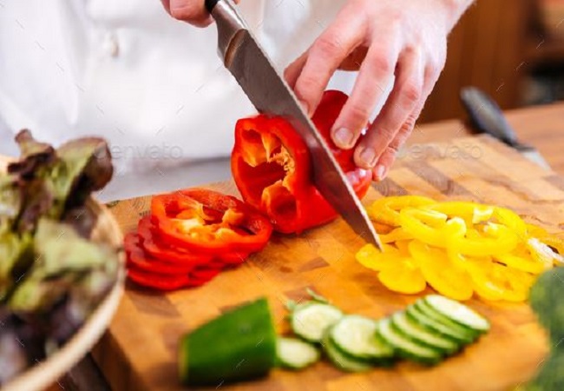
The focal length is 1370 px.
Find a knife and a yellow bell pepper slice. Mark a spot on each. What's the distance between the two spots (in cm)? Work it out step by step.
Knife: pixel (495, 122), depth ≈ 108.3 cm
Yellow bell pepper slice: pixel (394, 207), depth ≈ 93.5 cm
Gap across the image ≈ 11.3 cm
Depth gap = 108.3 − 93.5 = 14.8 cm
Total distance = √(gap across the image² + depth gap²) = √(11.3² + 14.8²) = 18.6 cm
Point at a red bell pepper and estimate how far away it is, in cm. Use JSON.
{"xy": [290, 168], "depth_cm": 89.0}
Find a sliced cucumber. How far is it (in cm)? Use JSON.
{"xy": [423, 334], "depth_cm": 78.6}
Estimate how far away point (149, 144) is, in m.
1.02
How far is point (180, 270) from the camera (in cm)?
84.5
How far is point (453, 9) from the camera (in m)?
0.97
